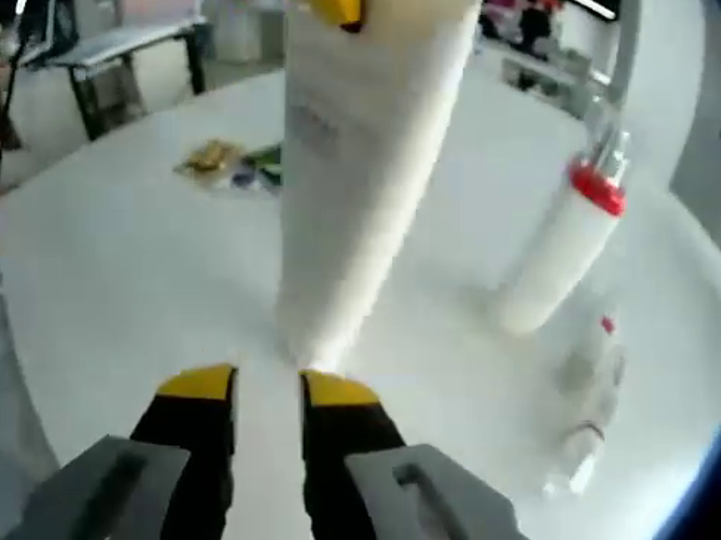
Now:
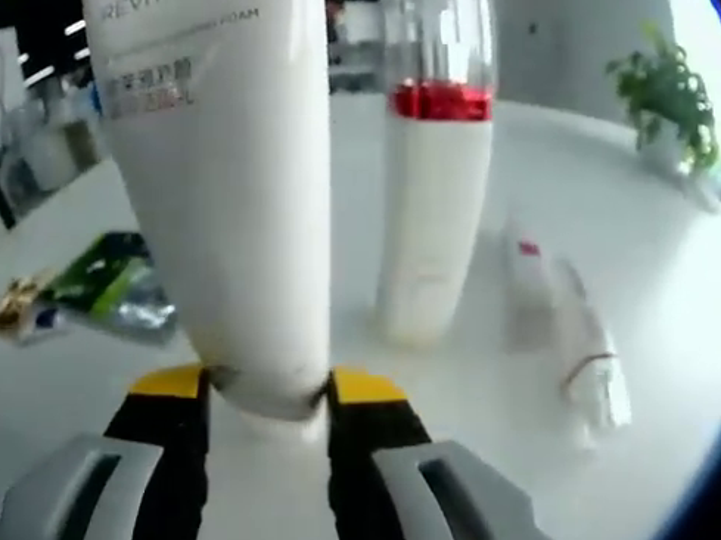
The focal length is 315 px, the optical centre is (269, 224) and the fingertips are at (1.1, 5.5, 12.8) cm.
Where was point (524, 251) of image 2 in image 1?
[602, 322]
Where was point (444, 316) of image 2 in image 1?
[527, 328]
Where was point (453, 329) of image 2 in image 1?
[528, 342]
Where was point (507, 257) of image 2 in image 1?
[591, 317]
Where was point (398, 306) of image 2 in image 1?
[507, 300]
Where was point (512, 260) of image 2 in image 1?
[592, 322]
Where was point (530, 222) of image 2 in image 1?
[620, 306]
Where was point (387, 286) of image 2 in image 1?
[507, 283]
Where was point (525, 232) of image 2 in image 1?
[612, 311]
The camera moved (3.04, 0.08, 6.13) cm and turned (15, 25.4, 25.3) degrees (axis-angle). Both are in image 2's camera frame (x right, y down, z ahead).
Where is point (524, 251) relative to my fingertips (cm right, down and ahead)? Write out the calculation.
Match in image 1: (602, 322)
Lens distortion: too large to triangulate
Estimated depth ≈ 15.1 cm
Right of the camera ≈ 16.2 cm
Down from the camera ≈ 1.7 cm
Offset = (right, down, depth) − fingertips = (16.2, 1.7, 15.1) − (1.1, 5.5, 12.8) = (15.1, -3.8, 2.3) cm
Between the fingers? no
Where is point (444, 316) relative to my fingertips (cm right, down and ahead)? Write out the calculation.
Match in image 1: (527, 328)
Lens distortion: too large to triangulate
Estimated depth ≈ 13.4 cm
Right of the camera ≈ 8.7 cm
Down from the camera ≈ 4.6 cm
Offset = (right, down, depth) − fingertips = (8.7, 4.6, 13.4) − (1.1, 5.5, 12.8) = (7.6, -0.9, 0.6) cm
Between the fingers? no
